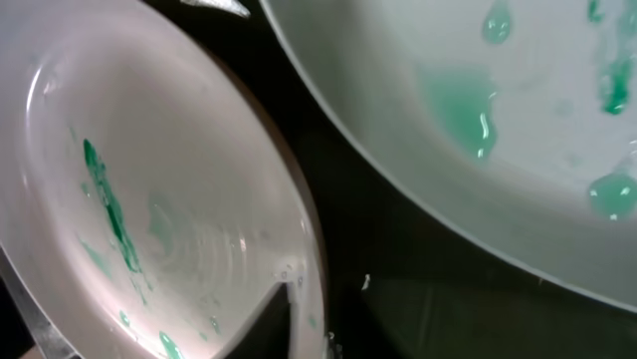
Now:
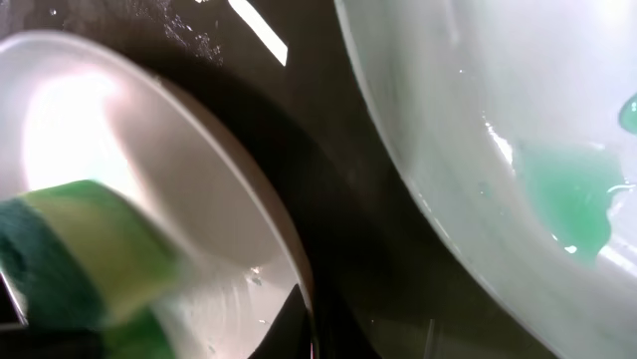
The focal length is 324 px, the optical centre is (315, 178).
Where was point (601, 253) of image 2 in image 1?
[491, 153]
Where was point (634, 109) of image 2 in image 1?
[490, 26]
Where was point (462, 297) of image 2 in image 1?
[397, 218]
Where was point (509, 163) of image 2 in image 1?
[411, 86]
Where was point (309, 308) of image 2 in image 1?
on the gripper
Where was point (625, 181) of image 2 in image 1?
[497, 87]
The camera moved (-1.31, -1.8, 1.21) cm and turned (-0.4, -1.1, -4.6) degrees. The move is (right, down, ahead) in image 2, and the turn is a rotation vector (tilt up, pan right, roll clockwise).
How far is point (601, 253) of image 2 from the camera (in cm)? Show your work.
In image 1: (491, 153)
Lens distortion: small
With the camera's turn undone = (491, 153) rotated by (0.4, 1.1, 4.6) degrees = (501, 165)
Parallax in x = 501 - 601 = -100 px
Pixels from centre = 501 - 315 = 186 px
Depth = (focal length · move right - pixels from centre · move ahead) / parallax = (324 · (-1.31) - 186 · 1.21) / (-100) = (-424.44 - 225.06) / (-100) = -649.5 / (-100) = 6.5 cm
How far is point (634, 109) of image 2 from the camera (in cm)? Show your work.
In image 1: (490, 26)
Lens distortion: small
With the camera's turn undone = (490, 26) rotated by (0.4, 1.1, 4.6) degrees = (511, 37)
Parallax in x = 511 - 634 = -123 px
Pixels from centre = 511 - 315 = 196 px
Depth = (focal length · move right - pixels from centre · move ahead) / parallax = (324 · (-1.31) - 196 · 1.21) / (-123) = (-424.44 - 237.16) / (-123) = -661.6 / (-123) = 5.4 cm
